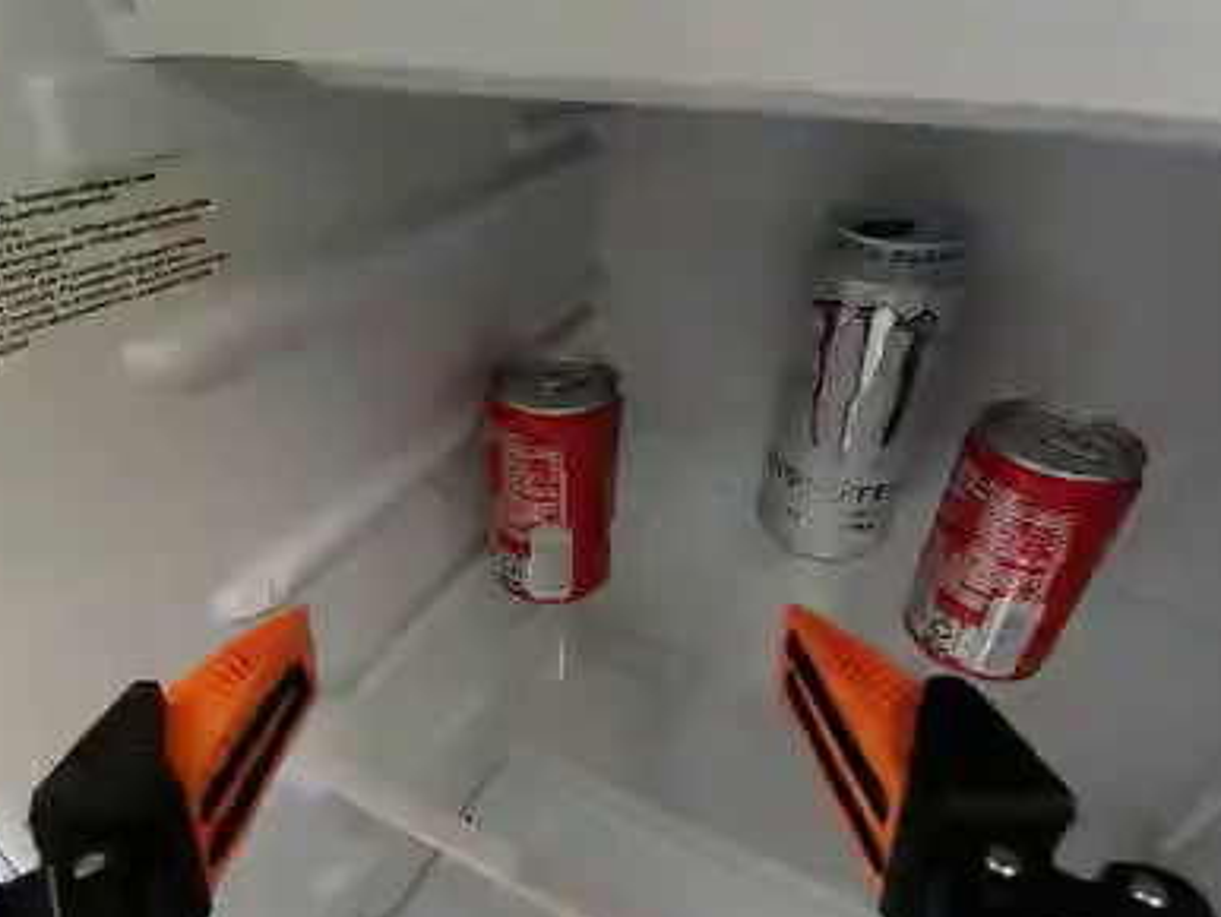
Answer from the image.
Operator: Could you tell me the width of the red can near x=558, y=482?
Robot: about 0.053 meters
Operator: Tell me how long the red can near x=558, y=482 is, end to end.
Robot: about 0.108 meters
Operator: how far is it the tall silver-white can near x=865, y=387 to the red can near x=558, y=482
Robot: about 0.132 meters
